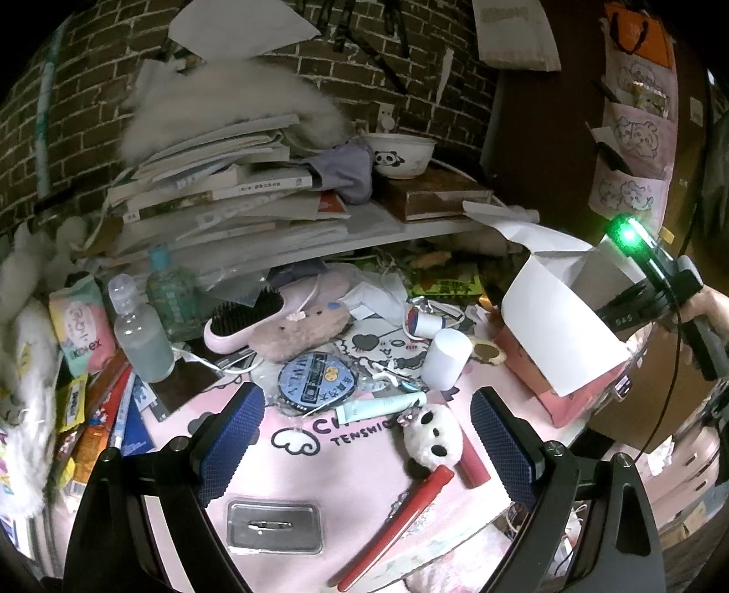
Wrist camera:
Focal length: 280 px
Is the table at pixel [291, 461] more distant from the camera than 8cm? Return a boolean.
true
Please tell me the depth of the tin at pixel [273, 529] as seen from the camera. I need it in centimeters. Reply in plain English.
The estimated depth of the tin at pixel [273, 529] from the camera is 14cm.
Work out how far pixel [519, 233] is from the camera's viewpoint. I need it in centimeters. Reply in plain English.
The distance from the camera to pixel [519, 233] is 28cm.
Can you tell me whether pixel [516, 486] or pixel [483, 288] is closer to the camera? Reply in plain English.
Measured from the camera, the closer of pixel [516, 486] and pixel [483, 288] is pixel [516, 486].
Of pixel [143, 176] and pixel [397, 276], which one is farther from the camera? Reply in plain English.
Of the pair pixel [397, 276] and pixel [143, 176], the one farther out is pixel [397, 276].
